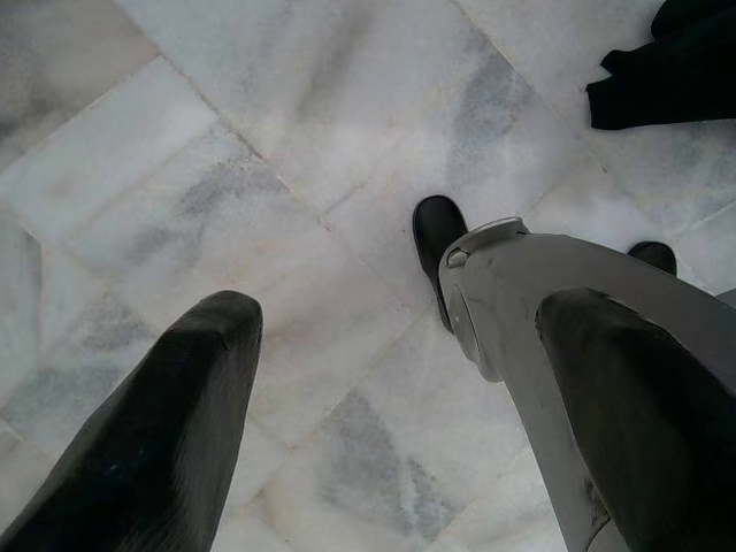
point (104,22) camera depth (cm) = 59.5
depth of point (308,300) (cm) = 63.5
point (581,62) distance from viewpoint (cm) = 58.5
estimated depth of point (557,77) (cm) = 58.9
camera-to-point (575,93) distance (cm) = 59.1
